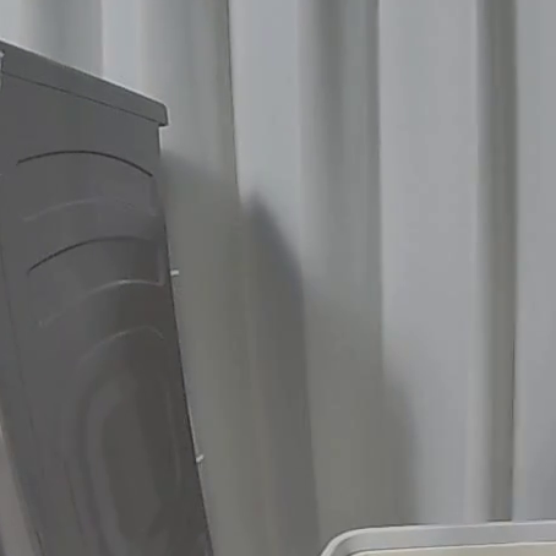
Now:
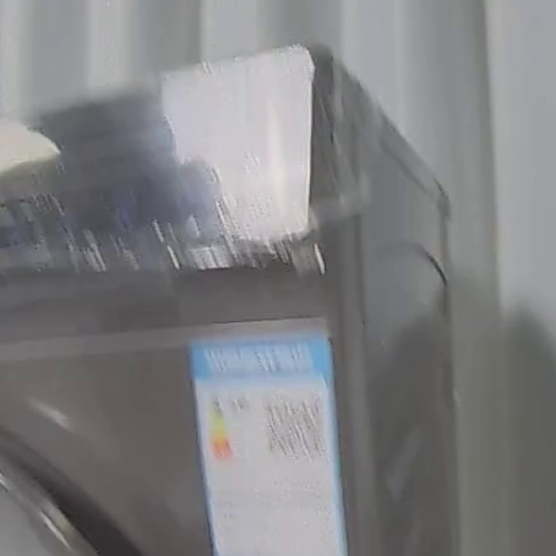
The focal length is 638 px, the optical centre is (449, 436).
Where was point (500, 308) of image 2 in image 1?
[239, 199]
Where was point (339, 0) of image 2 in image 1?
out of view
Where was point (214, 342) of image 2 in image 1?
out of view
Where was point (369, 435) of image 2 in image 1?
[2, 278]
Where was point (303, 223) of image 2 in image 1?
out of view
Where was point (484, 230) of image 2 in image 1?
[220, 133]
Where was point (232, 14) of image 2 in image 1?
out of view
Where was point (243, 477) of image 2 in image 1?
out of view
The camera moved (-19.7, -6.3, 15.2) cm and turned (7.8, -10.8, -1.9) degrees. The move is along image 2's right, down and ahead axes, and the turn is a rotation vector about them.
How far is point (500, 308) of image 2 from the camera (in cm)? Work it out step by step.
In image 1: (239, 199)
Lens distortion: too large to triangulate
Depth by eye ≈ 84.4 cm
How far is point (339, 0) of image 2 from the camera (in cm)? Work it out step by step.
In image 1: out of view, so can't triangulate
Depth by eye ≈ 75.8 cm
